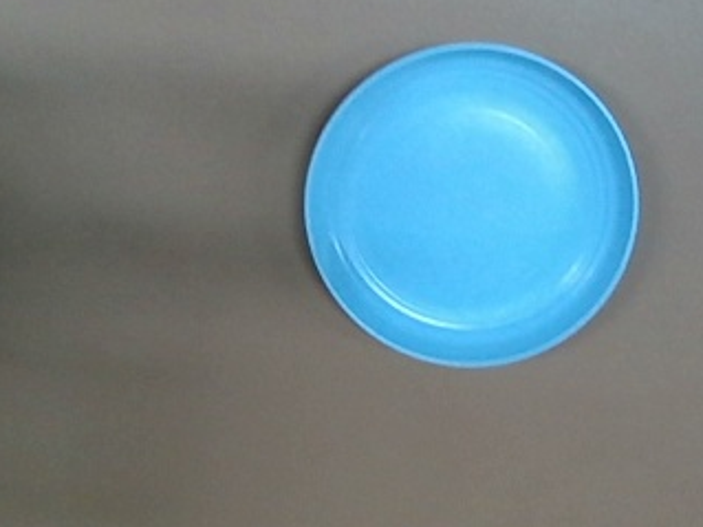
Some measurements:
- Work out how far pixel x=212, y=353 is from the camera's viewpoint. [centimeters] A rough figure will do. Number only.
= 57
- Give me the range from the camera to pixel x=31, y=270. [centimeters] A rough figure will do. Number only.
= 57
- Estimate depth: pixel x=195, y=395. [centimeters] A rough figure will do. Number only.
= 58
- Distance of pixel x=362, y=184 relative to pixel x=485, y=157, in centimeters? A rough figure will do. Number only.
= 8
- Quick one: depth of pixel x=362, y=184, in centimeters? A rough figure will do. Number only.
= 52
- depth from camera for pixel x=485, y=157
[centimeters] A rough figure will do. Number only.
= 51
